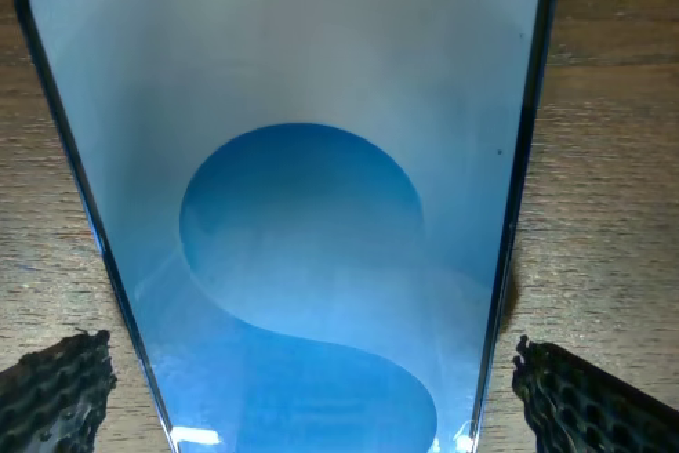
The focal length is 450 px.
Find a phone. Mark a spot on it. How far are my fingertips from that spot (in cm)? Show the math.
Where the fingertips would meet: at (319, 363), depth ≈ 9.5 cm
Phone: at (290, 93), depth ≈ 7.5 cm
Ahead = object depth - fingertip depth = 7.5 - 9.5 = -2.0 cm
Right of the fingertips ≈ -0.5 cm
Down from the fingertips ≈ -5.2 cm
Straight-line distance = sqrt(ahead^2 + right^2 + down^2) = sqrt((-2.0)^2 + (-0.5)^2 + (-5.2)^2) = 5.6 cm
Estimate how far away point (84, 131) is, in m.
0.08
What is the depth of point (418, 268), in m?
0.09
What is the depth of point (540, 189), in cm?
8.6
